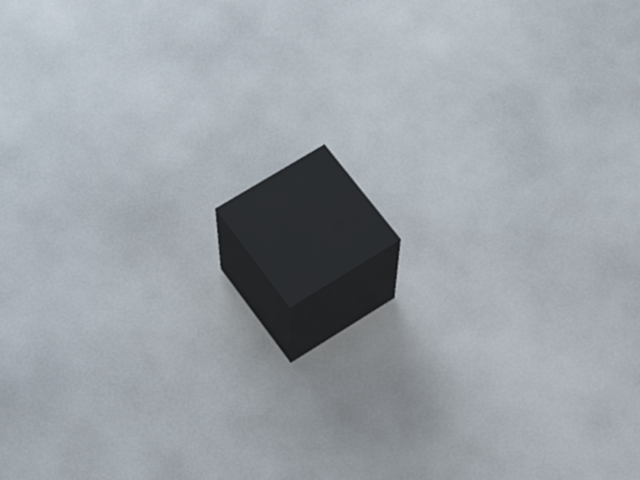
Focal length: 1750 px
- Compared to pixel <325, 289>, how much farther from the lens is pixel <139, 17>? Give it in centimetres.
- 10.6 centimetres more distance.
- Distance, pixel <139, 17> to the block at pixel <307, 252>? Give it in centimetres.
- Close to 15.6 centimetres.
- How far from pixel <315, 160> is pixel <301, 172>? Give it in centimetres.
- Straight line: 0.7 centimetres.
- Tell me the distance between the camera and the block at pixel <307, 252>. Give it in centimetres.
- The camera is 61.0 centimetres from the block at pixel <307, 252>.
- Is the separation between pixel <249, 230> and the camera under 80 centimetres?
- yes
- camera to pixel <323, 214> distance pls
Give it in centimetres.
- That's 61.7 centimetres.
